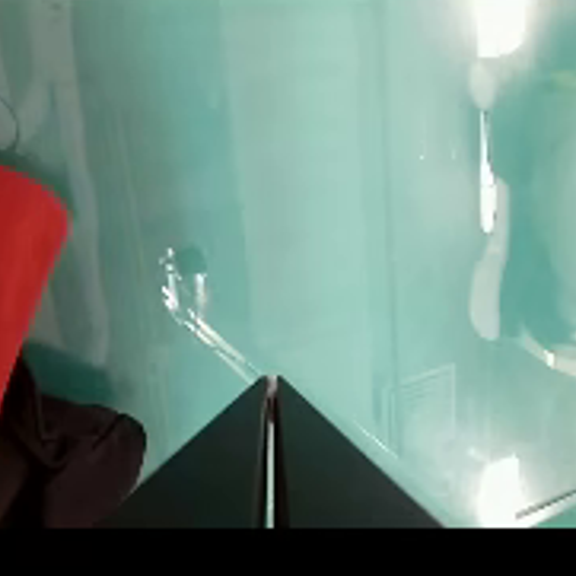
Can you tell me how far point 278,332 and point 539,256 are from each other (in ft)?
0.46

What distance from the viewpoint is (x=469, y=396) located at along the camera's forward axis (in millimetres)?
382

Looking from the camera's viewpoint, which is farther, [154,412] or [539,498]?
[539,498]

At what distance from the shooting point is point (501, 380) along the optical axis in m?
0.39

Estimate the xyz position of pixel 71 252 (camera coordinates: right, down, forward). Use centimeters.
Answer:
(-7.8, -1.3, 27.5)

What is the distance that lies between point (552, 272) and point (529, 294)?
1.6 cm

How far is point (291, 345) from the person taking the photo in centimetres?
32.9

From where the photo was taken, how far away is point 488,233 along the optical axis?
0.36m

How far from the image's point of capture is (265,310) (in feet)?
1.04

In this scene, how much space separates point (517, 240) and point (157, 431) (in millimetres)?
190

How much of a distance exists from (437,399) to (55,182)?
209mm

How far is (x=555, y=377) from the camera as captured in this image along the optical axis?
1.329 ft

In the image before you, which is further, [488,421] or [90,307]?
[488,421]

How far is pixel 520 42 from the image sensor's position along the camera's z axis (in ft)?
1.10

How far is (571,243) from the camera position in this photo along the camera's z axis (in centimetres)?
38.3

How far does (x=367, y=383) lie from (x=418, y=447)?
0.05m

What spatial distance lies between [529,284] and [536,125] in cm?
7.8

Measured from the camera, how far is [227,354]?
0.32m

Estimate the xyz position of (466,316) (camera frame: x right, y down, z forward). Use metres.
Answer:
(0.085, 0.014, 0.367)

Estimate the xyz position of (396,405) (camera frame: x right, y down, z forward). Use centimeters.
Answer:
(5.1, 5.6, 36.4)
